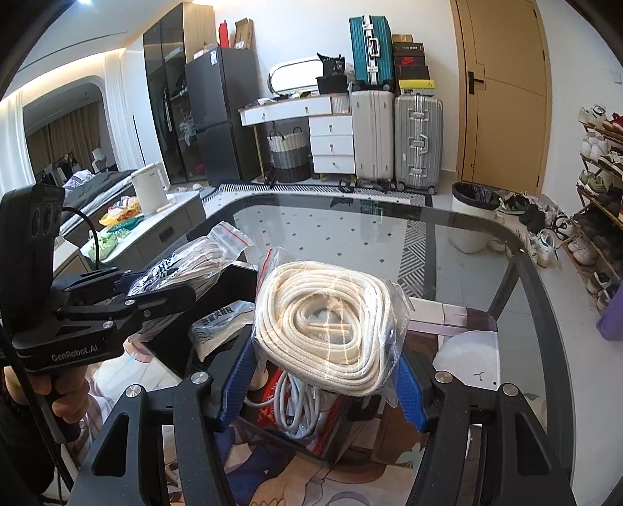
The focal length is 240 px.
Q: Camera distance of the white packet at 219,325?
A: 0.7 ft.
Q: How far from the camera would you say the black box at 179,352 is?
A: It's about 0.6 ft away.
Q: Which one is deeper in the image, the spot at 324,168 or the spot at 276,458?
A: The spot at 324,168 lies farther out.
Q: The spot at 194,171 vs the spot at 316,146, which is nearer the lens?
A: That's the spot at 316,146.
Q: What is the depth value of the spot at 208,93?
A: Maybe 5.8 ft.
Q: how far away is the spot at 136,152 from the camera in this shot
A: 8.4 ft or so.
